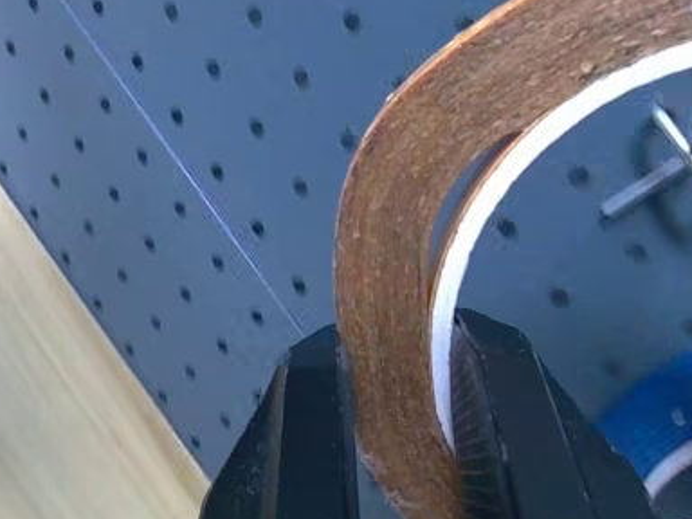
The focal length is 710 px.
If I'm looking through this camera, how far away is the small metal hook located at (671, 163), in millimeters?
approximately 165 mm
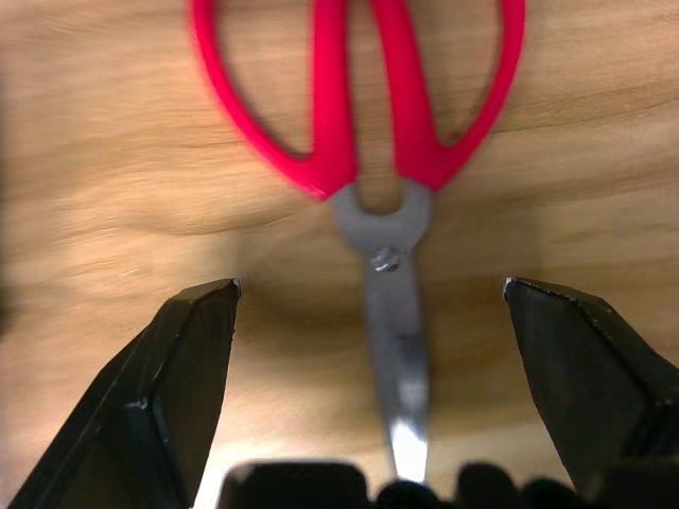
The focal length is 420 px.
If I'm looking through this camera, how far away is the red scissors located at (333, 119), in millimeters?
approximately 110 mm
